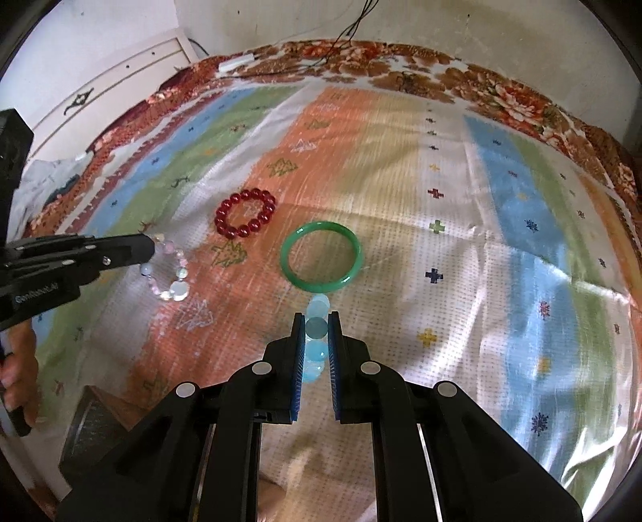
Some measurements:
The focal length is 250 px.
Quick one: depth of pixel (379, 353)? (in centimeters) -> 17.0 cm
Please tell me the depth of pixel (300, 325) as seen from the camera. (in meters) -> 0.110 m
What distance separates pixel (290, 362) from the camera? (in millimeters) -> 83 mm
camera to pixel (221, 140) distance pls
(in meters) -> 0.360 m
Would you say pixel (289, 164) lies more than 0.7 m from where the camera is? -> no
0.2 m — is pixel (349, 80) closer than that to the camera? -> no
